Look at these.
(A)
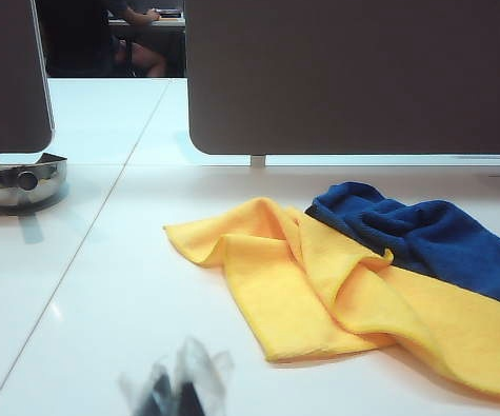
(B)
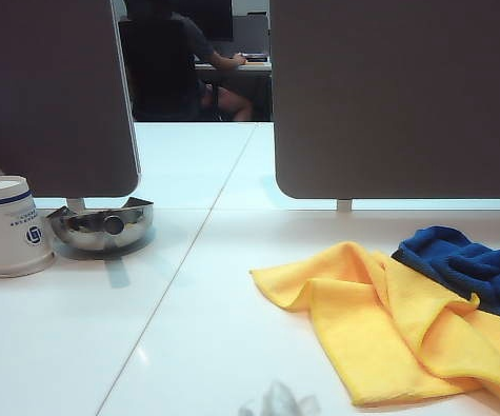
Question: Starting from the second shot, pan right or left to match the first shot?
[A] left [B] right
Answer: [B] right

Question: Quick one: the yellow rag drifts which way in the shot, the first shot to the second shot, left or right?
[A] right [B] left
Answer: [A] right

